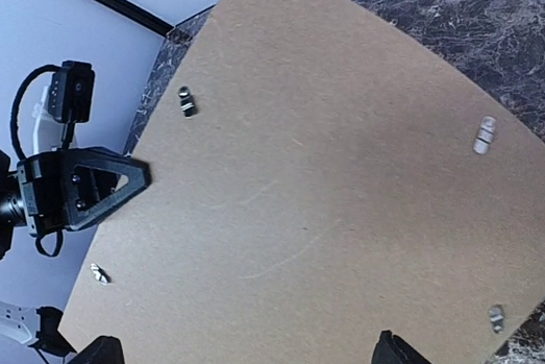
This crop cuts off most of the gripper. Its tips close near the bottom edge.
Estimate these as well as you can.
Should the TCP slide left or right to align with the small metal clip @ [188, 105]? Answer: Left.
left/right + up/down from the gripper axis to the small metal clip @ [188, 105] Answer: 4.2 centimetres left; 2.8 centimetres up.
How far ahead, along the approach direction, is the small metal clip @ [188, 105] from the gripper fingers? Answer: About 17.6 centimetres.
